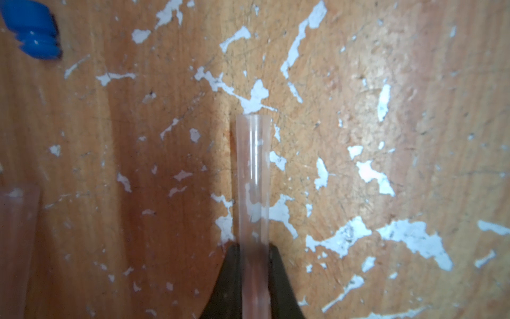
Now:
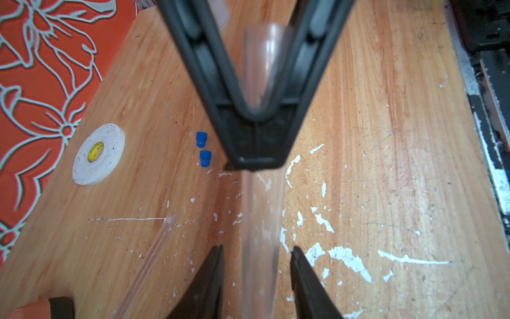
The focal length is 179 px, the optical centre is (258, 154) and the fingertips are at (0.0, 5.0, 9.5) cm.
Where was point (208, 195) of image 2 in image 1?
[91, 135]
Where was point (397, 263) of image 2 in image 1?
[508, 238]
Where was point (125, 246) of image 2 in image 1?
out of view
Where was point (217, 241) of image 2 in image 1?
[143, 229]
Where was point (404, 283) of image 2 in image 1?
[507, 267]
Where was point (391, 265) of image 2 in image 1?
[496, 242]
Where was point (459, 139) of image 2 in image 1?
out of view
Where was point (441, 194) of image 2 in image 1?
out of view
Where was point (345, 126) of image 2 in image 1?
out of view
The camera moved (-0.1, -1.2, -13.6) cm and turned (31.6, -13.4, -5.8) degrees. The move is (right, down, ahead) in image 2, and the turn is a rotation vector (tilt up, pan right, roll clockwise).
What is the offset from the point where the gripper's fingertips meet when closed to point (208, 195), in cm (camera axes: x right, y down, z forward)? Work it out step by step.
In image 1: (91, 135)
Lens distortion: small
Corrected for the turn = (91, 135) rotated by (-31.6, 13.4, 5.8) degrees = (146, 220)
Shift in x = 146 − 208 = -62 px
Pixels from centre = 146 − 258 = -112 px
Depth = (focal length × move right − pixels from centre × move ahead) ÷ shift = (179 × (-0.1) − (-112) × (-13.6)) ÷ (-62) = (-17.9 − 1523.2) ÷ (-62) = -1541.1 ÷ (-62) = 24.9 cm
Right of the camera ≈ -6.8 cm
Down from the camera ≈ 5.3 cm
From the fingertips = (right, down, depth) − fingertips = (-6.8, 5.3, 24.9) − (0.0, 5.0, 9.5) = (-6.8, 0.3, 15.4) cm
Between the fingers? no
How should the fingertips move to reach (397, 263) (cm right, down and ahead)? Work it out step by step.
In image 1: (508, 238)
Lens distortion: small
Corrected for the turn = (508, 238) rotated by (-31.6, 13.4, 5.8) degrees = (1340, 869)
Shift in x = 1340 − 397 = 943 px
Pixels from centre = 1340 − 258 = 1082 px
Depth = (focal length × move right − pixels from centre × move ahead) ÷ shift = (179 × (-0.1) − 1082 × (-13.6)) ÷ 943 = (-17.9 − (-14715.2)) ÷ 943 = 14697.3 ÷ 943 = 15.6 cm
Right of the camera ≈ 12.2 cm
Down from the camera ≈ 8.9 cm
From the fingertips = (right, down, depth) − fingertips = (12.2, 8.9, 15.6) − (0.0, 5.0, 9.5) = (12.2, 3.9, 6.1) cm
Between the fingers? no
